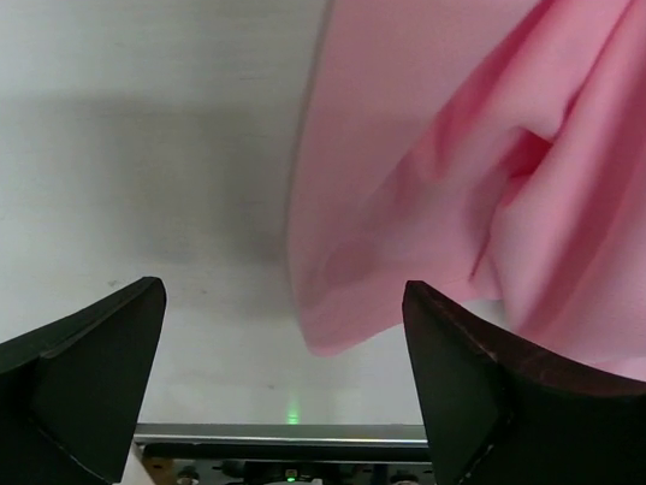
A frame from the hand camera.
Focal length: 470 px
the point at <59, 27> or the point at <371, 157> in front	point at <59, 27>
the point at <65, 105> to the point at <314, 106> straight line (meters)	0.075
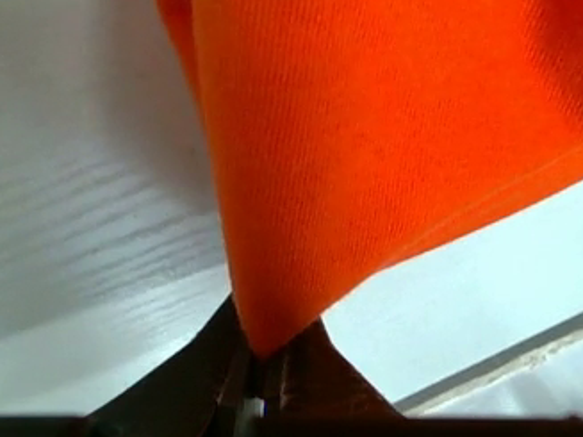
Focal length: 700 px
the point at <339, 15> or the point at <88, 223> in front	point at <339, 15>
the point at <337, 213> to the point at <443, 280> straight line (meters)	0.117
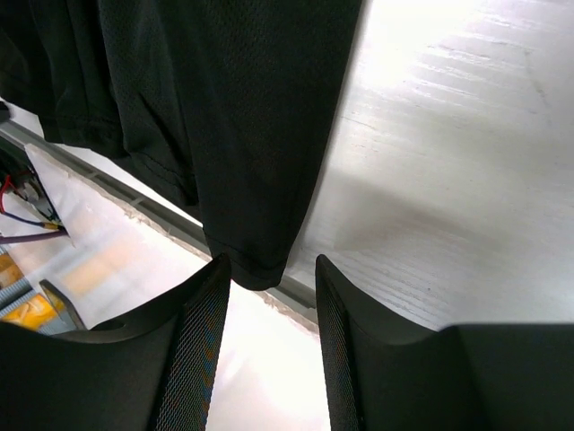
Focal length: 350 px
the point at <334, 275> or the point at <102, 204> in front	point at <334, 275>
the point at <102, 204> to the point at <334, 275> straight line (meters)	0.211
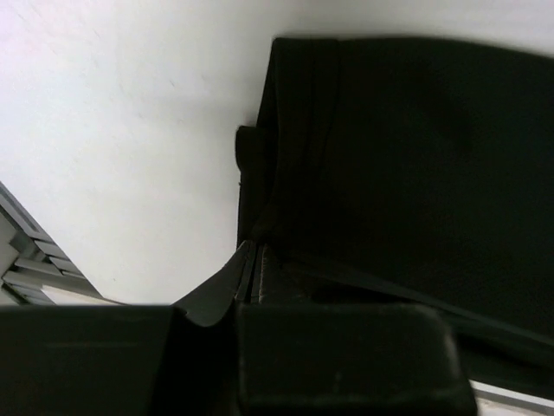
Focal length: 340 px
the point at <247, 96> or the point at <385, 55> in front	point at <385, 55>
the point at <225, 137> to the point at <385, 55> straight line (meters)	0.070
